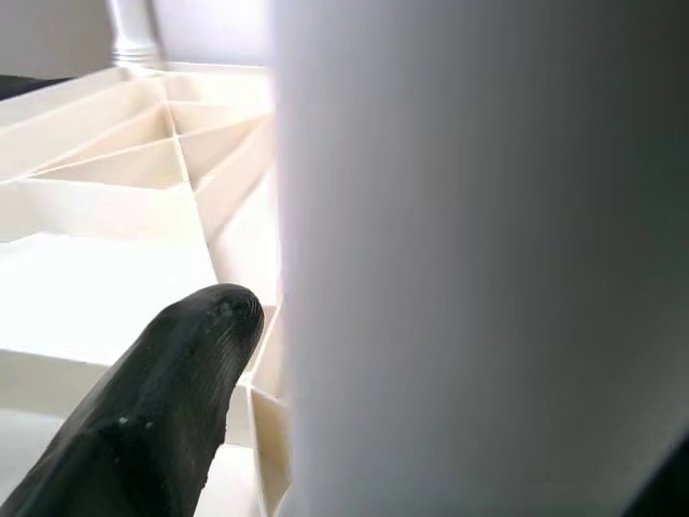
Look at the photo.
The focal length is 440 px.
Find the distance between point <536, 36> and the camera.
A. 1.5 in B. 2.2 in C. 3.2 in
A.
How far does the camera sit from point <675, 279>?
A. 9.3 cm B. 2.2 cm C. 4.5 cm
C.
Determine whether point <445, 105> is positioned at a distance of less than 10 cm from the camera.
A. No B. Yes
B.
